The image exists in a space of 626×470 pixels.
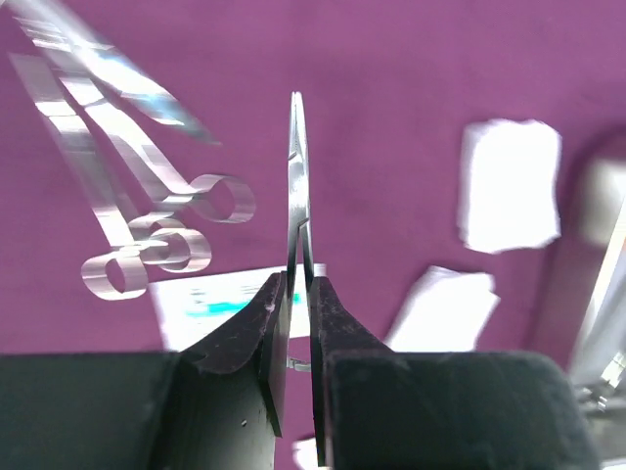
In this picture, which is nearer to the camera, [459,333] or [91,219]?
[91,219]

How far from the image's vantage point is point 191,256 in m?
0.215

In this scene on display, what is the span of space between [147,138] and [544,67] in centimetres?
21.5

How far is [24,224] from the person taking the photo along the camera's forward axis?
195 millimetres

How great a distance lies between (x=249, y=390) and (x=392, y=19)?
0.185 metres

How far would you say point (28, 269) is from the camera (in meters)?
0.203

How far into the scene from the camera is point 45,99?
177 millimetres

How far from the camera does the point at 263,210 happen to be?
0.213 metres

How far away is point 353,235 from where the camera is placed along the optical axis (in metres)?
0.226

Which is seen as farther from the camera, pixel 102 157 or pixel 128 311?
pixel 128 311

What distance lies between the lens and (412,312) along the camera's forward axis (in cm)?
23.8

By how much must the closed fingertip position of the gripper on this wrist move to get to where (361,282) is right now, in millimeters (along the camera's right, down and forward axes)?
(34, 10, 88)

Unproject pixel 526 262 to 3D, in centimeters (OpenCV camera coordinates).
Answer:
(14.0, 1.5, 25.1)

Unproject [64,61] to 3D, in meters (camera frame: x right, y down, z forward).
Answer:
(-0.115, -0.082, 0.173)

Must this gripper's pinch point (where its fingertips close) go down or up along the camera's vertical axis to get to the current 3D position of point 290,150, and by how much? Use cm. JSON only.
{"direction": "up", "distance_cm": 6.3}

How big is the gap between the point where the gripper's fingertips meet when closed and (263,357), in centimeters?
5.4

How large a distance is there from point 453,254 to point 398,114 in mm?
94

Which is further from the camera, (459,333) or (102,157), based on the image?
(459,333)

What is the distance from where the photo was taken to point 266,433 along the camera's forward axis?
4.02 inches

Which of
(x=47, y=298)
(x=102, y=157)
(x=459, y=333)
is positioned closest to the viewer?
(x=102, y=157)

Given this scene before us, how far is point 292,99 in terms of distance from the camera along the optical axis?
19.3 cm

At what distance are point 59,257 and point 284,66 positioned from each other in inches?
6.13

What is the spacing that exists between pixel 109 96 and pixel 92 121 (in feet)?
0.049

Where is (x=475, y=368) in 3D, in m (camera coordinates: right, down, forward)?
(0.014, 0.011, 0.033)

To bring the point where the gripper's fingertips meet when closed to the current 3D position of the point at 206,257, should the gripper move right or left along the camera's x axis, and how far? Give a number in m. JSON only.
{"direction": "left", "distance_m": 0.056}

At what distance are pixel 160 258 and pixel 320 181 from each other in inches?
3.87

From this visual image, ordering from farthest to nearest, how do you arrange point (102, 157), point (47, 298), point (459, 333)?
1. point (459, 333)
2. point (47, 298)
3. point (102, 157)
